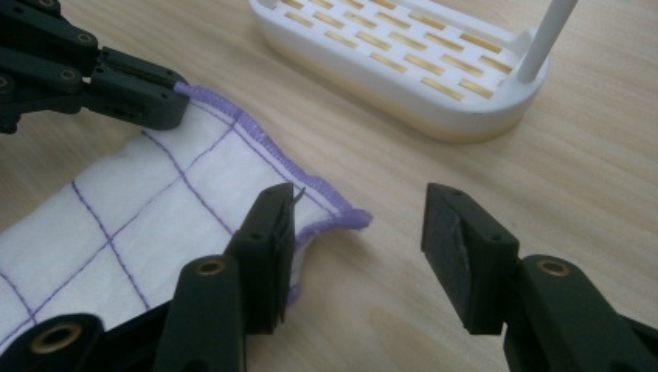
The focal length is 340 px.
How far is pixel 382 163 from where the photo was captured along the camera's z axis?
165mm

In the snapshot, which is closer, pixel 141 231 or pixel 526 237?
pixel 526 237

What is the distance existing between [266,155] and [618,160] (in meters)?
0.162

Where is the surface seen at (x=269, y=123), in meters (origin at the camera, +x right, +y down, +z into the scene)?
(-0.032, -0.035, 0.183)

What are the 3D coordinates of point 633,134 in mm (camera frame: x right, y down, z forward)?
(141, -25, 154)

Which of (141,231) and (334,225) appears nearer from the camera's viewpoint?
(334,225)

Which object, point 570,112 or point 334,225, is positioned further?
point 570,112

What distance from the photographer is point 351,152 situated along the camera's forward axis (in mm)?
169

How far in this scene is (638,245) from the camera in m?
0.134

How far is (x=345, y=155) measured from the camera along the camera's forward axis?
0.169 meters

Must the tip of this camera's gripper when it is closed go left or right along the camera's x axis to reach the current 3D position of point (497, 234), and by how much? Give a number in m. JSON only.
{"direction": "right", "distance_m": 0.027}

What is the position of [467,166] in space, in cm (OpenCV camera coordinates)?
(6.6, -1.0, 15.8)

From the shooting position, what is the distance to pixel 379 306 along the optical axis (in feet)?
0.452

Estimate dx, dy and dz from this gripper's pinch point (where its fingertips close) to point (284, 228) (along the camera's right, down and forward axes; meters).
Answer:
(-0.020, 0.002, -0.029)

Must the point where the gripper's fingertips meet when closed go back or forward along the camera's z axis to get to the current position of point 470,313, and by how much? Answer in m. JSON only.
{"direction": "back", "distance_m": 0.038}

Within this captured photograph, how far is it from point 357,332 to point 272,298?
7.3 centimetres

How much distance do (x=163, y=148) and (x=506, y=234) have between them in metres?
0.170

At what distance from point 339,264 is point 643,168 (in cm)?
14.0

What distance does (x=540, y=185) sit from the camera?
0.150m

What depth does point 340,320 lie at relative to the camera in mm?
137

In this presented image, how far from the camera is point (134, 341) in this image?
6.0 centimetres

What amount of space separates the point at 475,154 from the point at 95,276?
185 mm

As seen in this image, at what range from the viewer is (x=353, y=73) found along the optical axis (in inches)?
6.70

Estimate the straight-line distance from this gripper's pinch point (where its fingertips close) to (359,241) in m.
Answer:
0.041

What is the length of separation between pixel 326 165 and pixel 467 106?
6.9 centimetres
